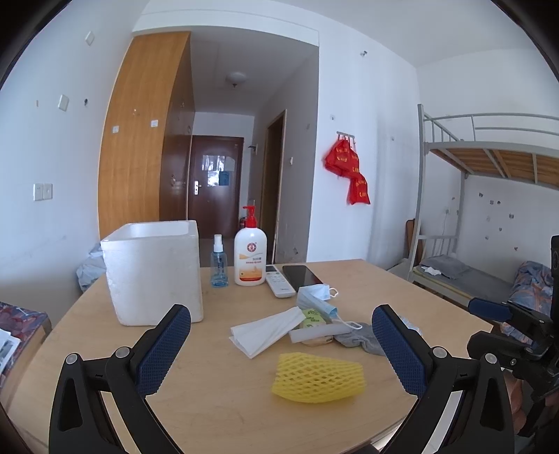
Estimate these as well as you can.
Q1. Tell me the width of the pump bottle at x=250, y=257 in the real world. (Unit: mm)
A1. about 79 millimetres

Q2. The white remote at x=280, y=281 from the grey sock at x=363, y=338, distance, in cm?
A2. about 26.2 centimetres

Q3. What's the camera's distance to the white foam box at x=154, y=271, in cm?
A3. about 30.1 centimetres

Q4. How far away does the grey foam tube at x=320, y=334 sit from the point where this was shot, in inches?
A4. about 12.6 inches

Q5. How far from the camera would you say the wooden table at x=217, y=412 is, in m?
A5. about 0.182 metres

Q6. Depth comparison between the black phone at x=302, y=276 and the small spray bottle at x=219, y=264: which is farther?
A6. the black phone

